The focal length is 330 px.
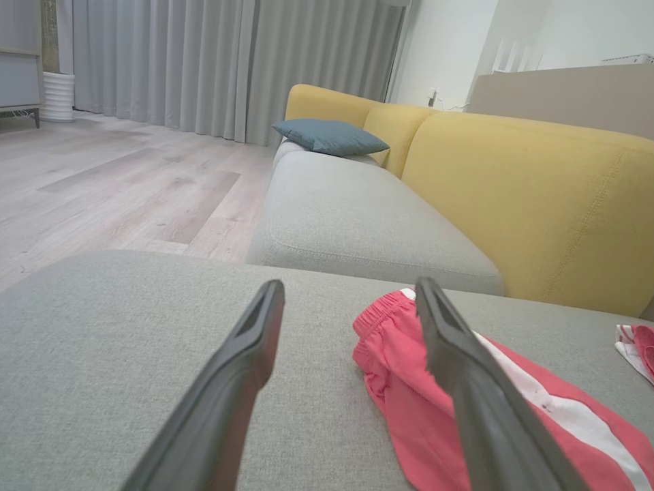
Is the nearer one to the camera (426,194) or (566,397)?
(566,397)

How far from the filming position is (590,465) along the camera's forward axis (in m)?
0.174

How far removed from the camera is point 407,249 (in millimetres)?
694

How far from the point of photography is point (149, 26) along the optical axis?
3189mm

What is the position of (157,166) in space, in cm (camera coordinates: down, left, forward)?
(-49.6, 105.7, 215.8)

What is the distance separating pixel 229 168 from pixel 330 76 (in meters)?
1.731

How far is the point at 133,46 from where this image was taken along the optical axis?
322.5 cm

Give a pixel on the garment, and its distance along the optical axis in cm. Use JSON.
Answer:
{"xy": [429, 410], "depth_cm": 21.2}

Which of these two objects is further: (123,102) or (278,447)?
(123,102)

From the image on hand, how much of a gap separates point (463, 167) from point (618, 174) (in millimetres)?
516

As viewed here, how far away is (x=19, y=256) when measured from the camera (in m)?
1.006

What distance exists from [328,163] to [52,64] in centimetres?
283.6

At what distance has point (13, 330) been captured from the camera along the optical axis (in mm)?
289

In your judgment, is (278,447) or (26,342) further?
(26,342)

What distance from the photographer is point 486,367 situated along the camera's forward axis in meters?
0.067

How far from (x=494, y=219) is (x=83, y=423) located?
2.958ft

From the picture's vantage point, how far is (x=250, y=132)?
3.633 m

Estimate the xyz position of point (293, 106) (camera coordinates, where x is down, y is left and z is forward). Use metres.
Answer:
(-1.146, 0.268, 2.807)
